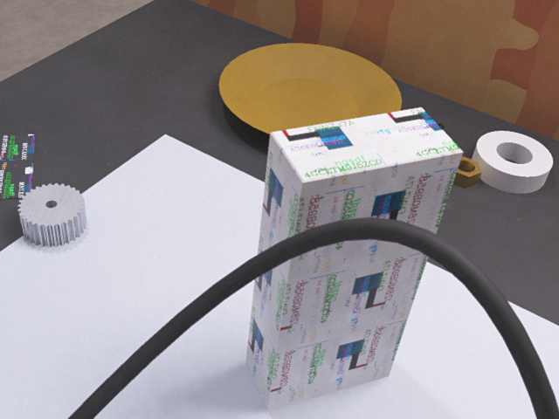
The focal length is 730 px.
Report the depth difference of the plate located at 305,86 with respect to the nut located at 467,173. Use metres. Leave out the unit.
Answer:
0.099
distance camera the surface at 251,241
Use metres. Leave out the unit.
Answer:
0.567
Which sits further from the lens, the surface at 419,326 or the surface at 355,95?
Answer:
surface at 355,95
